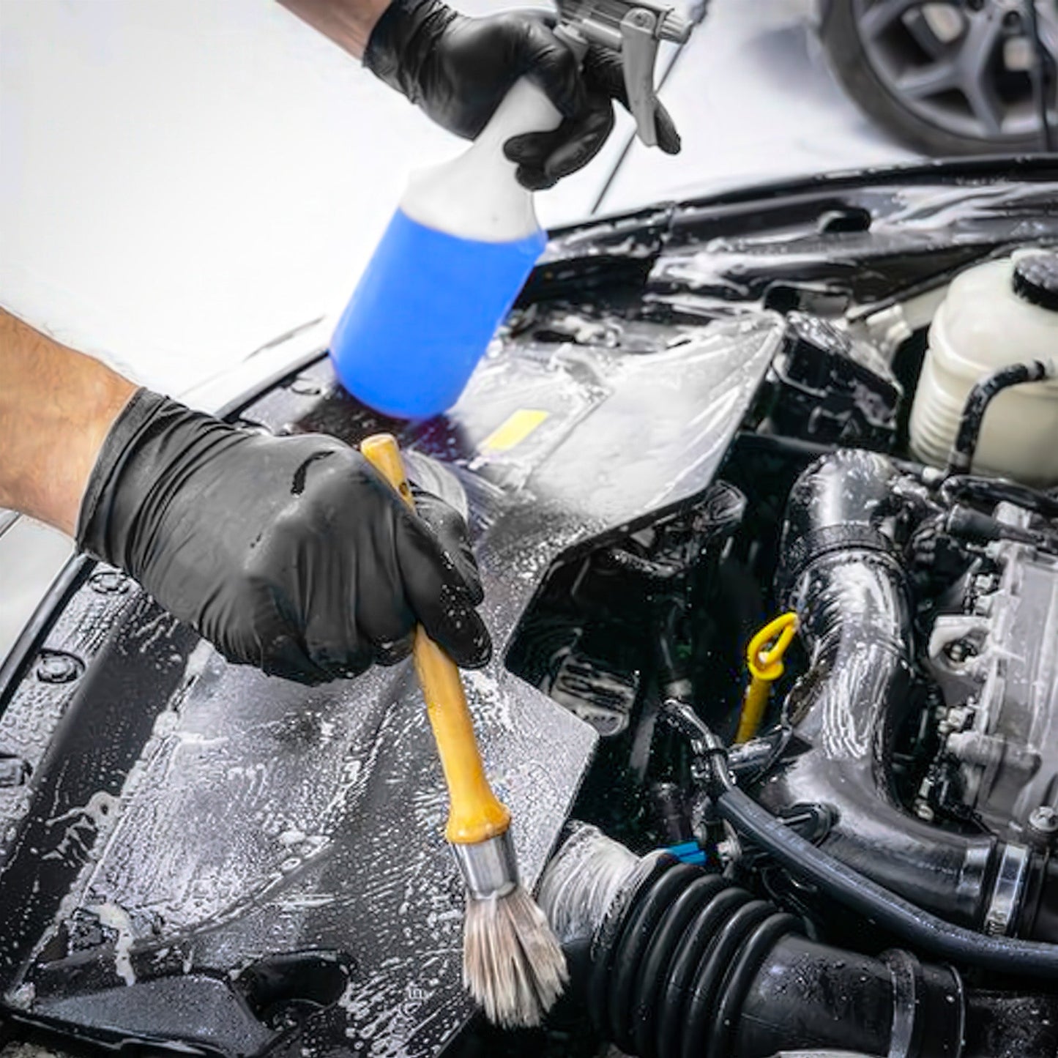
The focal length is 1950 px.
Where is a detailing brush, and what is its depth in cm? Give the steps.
Pixel: (478, 836)
Opposite edges: (377, 434), (529, 1022)
Size in pixels = sqrt((529 - 377)**2 + (1022 - 434)**2) = 607 px
Real size ~ 24.7 cm
Depth = focal length * real size / size in pixels = 1950 * 24.7 / 607 = 79.3 cm
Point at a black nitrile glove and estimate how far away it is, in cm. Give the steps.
Pixel: (277, 545)
Opposite edges: (93, 468), (487, 634)
Size in pixels = sqrt((487 - 93)**2 + (634 - 468)**2) = 428 px
Real size ~ 17.6 cm
Depth = focal length * real size / size in pixels = 1950 * 17.6 / 428 = 80.2 cm
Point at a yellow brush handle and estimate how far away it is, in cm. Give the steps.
Pixel: (446, 701)
Opposite edges: (379, 434), (480, 840)
Size in pixels = sqrt((480 - 379)**2 + (840 - 434)**2) = 418 px
Real size ~ 17.2 cm
Depth = focal length * real size / size in pixels = 1950 * 17.2 / 418 = 80.2 cm
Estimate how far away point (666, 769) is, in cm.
98.0
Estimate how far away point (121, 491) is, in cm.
84.0
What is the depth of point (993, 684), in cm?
89.4
